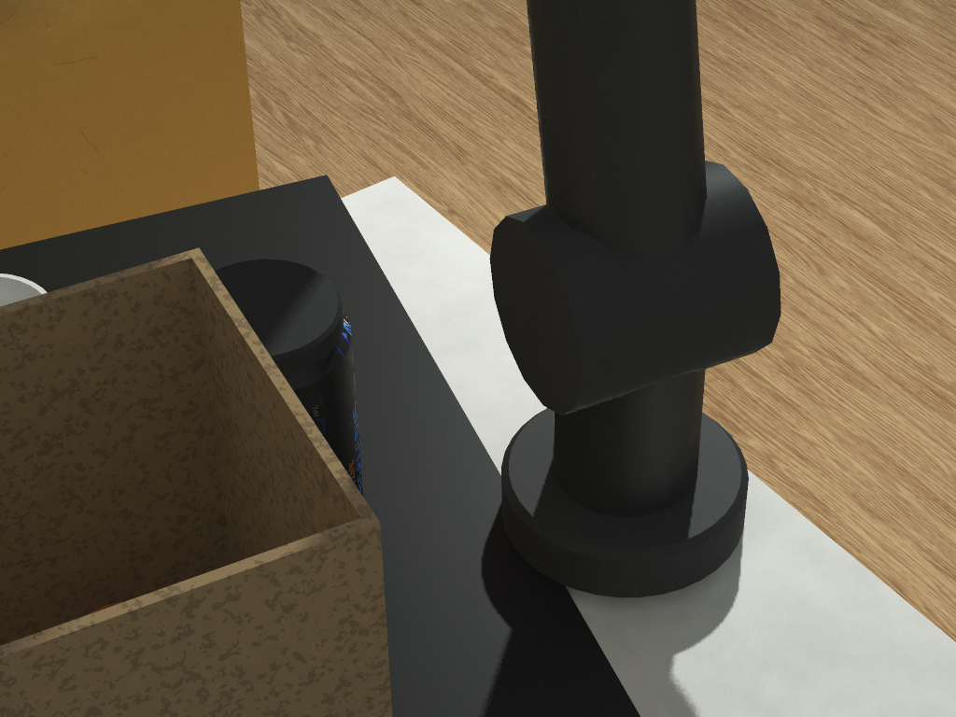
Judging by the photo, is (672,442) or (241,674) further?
(672,442)

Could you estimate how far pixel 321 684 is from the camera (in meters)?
0.823

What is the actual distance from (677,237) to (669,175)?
0.108 feet

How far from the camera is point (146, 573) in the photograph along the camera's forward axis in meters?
1.017

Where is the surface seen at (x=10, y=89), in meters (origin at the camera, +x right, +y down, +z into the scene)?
(-0.323, -0.186, 1.392)

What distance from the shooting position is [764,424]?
2.389m

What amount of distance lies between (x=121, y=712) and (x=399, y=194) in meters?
0.609

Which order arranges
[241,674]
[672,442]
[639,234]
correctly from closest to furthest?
[241,674]
[639,234]
[672,442]

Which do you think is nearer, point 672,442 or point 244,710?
point 244,710

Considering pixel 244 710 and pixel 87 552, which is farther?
pixel 87 552

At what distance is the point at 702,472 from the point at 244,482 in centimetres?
25.6

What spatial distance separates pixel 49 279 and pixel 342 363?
0.332 meters

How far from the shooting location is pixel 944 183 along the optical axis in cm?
276.0

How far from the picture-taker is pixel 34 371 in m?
0.910

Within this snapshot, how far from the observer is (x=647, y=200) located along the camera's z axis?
3.058 ft

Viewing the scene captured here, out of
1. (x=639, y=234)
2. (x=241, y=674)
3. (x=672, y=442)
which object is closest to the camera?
(x=241, y=674)

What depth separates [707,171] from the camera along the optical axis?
983mm

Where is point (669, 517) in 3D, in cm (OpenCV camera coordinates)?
(9.9, 8.3, 104.4)

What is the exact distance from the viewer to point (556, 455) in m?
1.053

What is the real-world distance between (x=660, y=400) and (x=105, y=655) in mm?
345

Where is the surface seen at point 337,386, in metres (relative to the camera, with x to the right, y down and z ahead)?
(-0.070, 0.014, 1.006)

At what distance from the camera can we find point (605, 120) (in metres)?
0.913

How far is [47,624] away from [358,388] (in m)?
0.253
